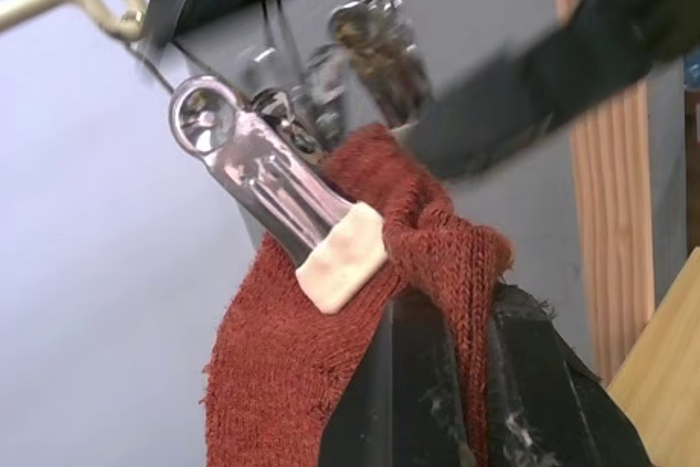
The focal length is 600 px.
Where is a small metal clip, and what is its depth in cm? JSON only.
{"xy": [261, 177], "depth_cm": 12.4}
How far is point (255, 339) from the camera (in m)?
0.114
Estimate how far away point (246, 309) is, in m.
0.126
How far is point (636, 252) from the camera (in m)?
0.392
